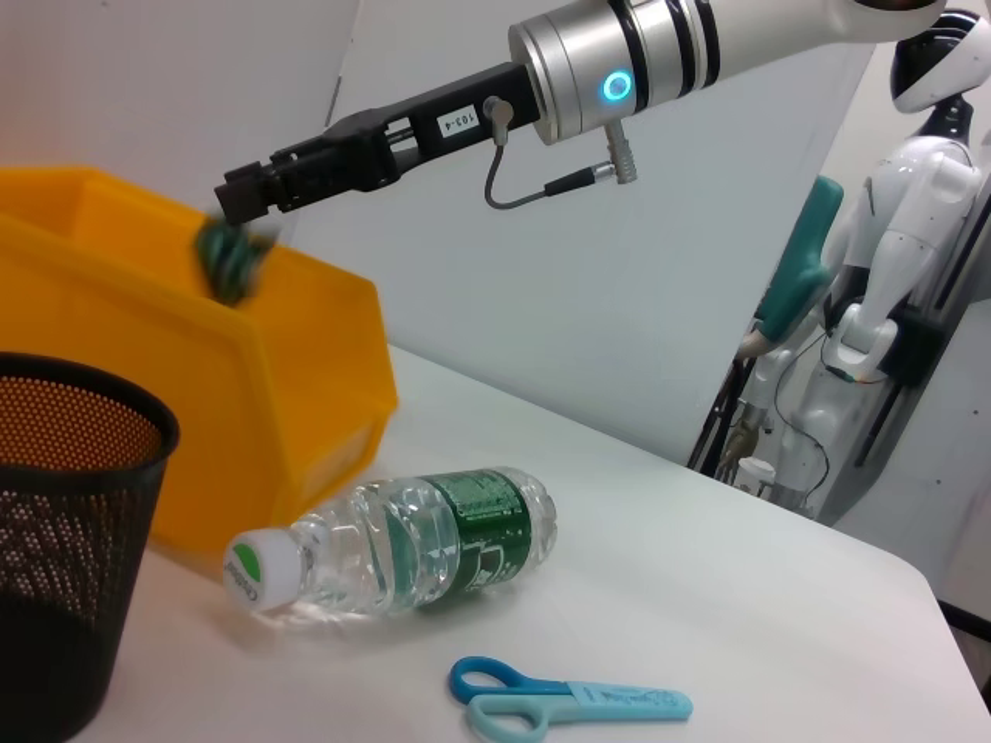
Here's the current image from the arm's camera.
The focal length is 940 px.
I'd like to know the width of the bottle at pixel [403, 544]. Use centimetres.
6.1 centimetres.
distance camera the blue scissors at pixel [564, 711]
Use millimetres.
407 millimetres.
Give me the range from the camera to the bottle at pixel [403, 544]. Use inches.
16.4 inches.
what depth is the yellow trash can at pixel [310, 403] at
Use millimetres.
523 millimetres.
